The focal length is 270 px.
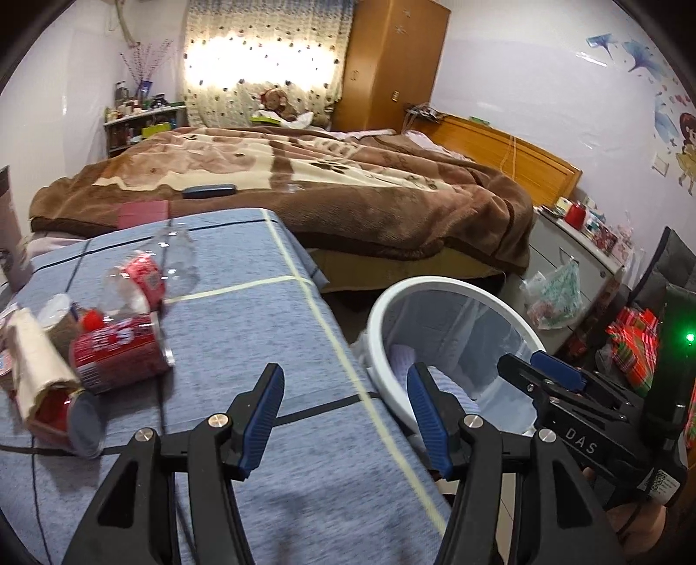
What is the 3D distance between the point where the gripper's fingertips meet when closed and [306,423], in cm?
7.9

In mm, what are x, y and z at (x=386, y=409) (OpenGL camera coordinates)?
(36, -91, -209)

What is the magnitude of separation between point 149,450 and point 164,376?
0.518ft

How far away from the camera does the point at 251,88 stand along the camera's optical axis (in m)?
1.783

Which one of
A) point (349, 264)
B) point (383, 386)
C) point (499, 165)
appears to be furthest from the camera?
point (499, 165)

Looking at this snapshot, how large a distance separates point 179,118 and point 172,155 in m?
1.426

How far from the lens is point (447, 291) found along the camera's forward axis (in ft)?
1.146

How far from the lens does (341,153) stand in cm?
107.1

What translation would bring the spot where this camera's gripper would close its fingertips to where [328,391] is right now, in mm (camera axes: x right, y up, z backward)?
(-12, -38, -73)

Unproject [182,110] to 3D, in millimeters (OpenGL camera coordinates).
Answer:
(-1338, 1577, -1496)

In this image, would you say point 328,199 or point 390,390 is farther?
point 328,199

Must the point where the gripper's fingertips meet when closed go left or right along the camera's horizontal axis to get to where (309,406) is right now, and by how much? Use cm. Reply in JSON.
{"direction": "left", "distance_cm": 2.6}

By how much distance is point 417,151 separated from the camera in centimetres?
125.4

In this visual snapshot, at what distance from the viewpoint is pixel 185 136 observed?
1.126 metres

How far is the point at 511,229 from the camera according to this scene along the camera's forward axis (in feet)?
2.646

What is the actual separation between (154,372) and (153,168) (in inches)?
33.09

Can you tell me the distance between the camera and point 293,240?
0.498 metres

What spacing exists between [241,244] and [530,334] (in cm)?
40.5

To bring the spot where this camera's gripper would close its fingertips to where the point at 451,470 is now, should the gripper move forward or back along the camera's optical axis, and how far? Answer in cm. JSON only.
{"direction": "back", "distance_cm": 6.9}

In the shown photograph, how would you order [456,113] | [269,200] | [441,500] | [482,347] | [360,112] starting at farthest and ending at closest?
[360,112]
[456,113]
[269,200]
[482,347]
[441,500]

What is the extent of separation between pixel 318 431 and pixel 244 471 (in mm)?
124

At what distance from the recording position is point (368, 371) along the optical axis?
23.4 centimetres

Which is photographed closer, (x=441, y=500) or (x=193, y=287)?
(x=441, y=500)

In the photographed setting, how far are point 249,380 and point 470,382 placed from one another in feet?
1.145

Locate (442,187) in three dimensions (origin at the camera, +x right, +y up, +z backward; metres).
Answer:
(0.362, 0.416, -0.883)

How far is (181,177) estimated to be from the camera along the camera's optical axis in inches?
24.82

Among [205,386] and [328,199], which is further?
[328,199]
